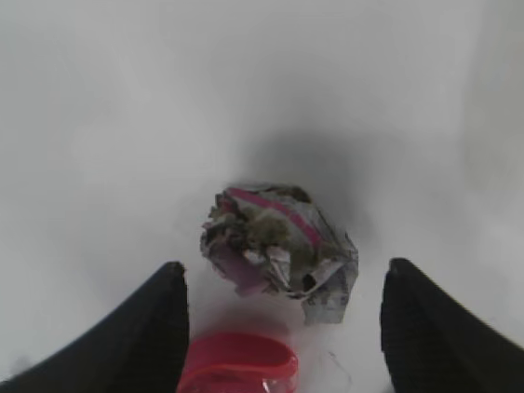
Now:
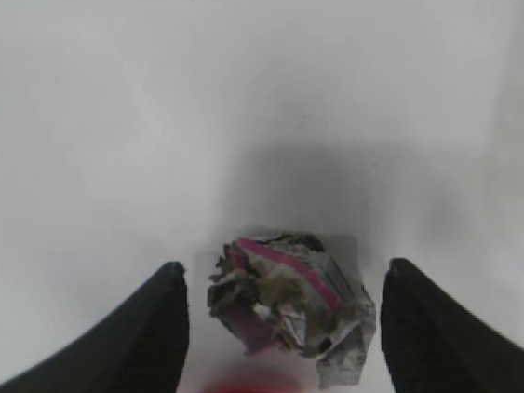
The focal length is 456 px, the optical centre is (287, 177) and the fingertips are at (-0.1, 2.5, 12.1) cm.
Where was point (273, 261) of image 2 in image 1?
[261, 207]
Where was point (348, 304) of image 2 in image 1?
[331, 245]
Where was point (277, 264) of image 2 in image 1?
[265, 209]
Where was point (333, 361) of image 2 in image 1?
[318, 301]
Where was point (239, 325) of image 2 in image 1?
[230, 266]
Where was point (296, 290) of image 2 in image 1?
[281, 229]
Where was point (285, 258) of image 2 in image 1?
[272, 205]
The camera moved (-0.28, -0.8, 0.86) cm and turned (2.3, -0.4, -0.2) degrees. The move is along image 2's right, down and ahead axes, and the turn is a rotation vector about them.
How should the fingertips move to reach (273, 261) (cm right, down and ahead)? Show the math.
In image 1: (261, 207)
Lens distortion: small
Without the rotation = (261, 207) rotated by (-2.3, 0.4, 0.2) degrees = (264, 225)
Disparity in y = 225 - 261 = -36 px
Pixels from centre = 225 - 177 = 48 px
Depth = (focal length * move down - pixels from centre * move ahead) / disparity = (456 * (-0.8) - 48 * 0.86) / (-36) = (-364.8 - 41.28) / (-36) = -406.08 / (-36) = 11.3 cm
Right of the camera = (x - centre x) * depth / focal length = (273 - 287) * 11.3 / 456 = -0.3 cm
Down from the camera = (y - centre y) * depth / focal length = (261 - 177) * 11.3 / 456 = 2.1 cm
From the fingertips = (right, down, depth) - fingertips = (-0.3, 2.1, 11.3) - (-0.1, 2.5, 12.1) = (-0.2, -0.4, -0.8) cm
Between the fingers? yes
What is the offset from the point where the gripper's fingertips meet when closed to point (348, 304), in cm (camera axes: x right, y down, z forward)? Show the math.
In image 1: (331, 245)
Lens distortion: small
Without the rotation = (331, 245) rotated by (-2.3, 0.4, 0.2) degrees = (334, 264)
Disparity in y = 264 - 304 = -40 px
Pixels from centre = 264 - 177 = 87 px
Depth = (focal length * move down - pixels from centre * move ahead) / disparity = (456 * (-0.8) - 87 * 0.86) / (-40) = (-364.8 - 74.82) / (-40) = -439.62 / (-40) = 11.0 cm
Right of the camera = (x - centre x) * depth / focal length = (348 - 287) * 11.0 / 456 = 1.5 cm
Down from the camera = (y - centre y) * depth / focal length = (304 - 177) * 11.0 / 456 = 3.1 cm
From the fingertips = (right, down, depth) - fingertips = (1.5, 3.1, 11.0) - (-0.1, 2.5, 12.1) = (1.6, 0.6, -1.1) cm
Between the fingers? yes
